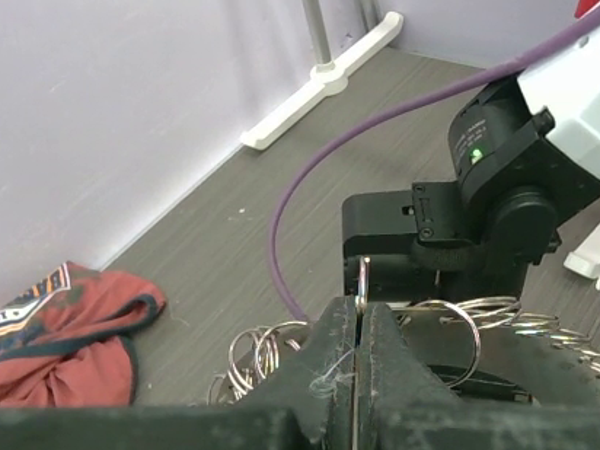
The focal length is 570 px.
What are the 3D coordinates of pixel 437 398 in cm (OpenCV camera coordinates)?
(2.0, 2.5, 8.0)

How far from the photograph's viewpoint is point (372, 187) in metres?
0.734

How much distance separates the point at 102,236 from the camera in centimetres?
80.8

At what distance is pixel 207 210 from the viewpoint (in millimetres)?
807

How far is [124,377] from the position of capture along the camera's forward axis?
61.7 centimetres

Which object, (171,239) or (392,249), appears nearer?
(392,249)

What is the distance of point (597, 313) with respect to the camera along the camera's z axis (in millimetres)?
513

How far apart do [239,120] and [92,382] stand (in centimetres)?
45.6

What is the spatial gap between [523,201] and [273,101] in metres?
0.714

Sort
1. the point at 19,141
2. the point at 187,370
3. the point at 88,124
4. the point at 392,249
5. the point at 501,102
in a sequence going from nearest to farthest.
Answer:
the point at 501,102 → the point at 392,249 → the point at 187,370 → the point at 19,141 → the point at 88,124

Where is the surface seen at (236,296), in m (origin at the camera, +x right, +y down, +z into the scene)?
(-0.073, 0.084, 0.681)

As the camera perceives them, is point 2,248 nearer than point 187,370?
No

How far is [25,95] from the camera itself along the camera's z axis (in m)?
0.685

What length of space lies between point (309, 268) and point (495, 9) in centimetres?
48.7

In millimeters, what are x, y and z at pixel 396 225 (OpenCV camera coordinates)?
(56, 0, 323)

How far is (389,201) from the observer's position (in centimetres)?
33.9

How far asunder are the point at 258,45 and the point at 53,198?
36.7 centimetres

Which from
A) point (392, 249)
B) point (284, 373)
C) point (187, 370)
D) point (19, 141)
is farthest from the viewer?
point (19, 141)

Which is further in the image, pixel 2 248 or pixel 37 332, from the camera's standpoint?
pixel 2 248

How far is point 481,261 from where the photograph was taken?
30.0 centimetres

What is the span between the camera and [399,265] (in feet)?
1.083

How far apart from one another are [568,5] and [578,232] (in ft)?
1.140

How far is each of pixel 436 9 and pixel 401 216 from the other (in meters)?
0.690
